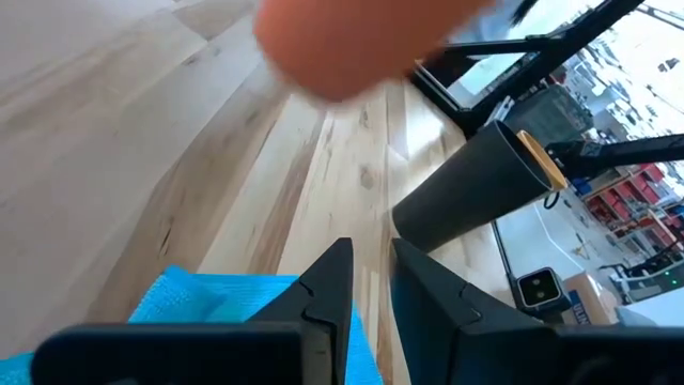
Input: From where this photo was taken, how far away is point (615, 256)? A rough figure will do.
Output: 155 in, roughly.
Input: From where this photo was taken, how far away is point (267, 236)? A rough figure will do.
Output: 9 in, roughly.
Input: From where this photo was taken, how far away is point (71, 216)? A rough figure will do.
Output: 7 in, roughly.
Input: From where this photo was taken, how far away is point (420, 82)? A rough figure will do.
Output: 29 in, roughly.
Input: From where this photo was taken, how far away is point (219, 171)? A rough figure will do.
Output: 10 in, roughly.
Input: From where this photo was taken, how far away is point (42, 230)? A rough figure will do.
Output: 6 in, roughly.
